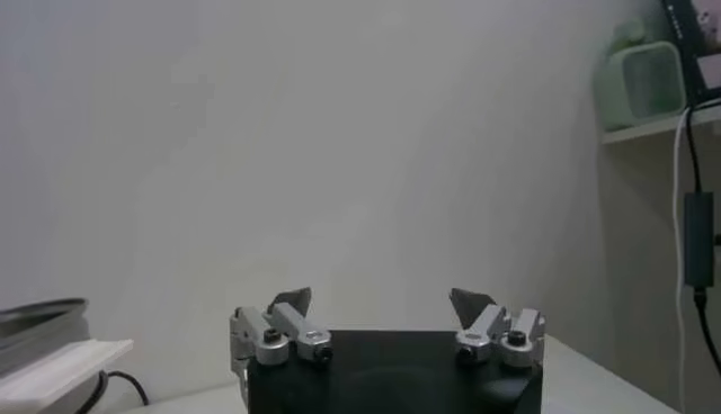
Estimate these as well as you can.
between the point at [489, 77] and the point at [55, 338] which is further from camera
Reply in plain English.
Farther: the point at [489, 77]
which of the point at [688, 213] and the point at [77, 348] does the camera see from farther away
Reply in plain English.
It would be the point at [688, 213].
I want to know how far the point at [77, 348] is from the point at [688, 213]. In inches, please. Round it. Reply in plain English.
Just about 26 inches.
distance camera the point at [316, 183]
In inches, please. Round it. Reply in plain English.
Depth: 25 inches.
